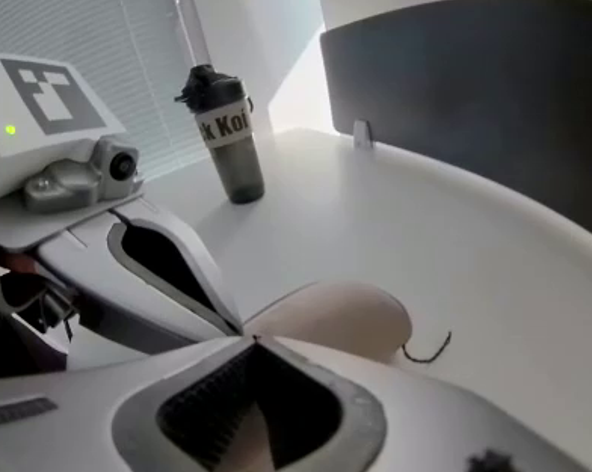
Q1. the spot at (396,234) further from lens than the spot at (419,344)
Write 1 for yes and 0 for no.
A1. 1

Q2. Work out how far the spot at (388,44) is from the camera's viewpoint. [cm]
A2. Approx. 29.9 cm

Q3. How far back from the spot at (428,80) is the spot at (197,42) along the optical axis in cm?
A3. Approx. 21.1 cm

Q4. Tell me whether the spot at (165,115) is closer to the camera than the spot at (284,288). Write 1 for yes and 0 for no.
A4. 0

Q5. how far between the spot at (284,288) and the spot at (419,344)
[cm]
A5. Approx. 12.8 cm

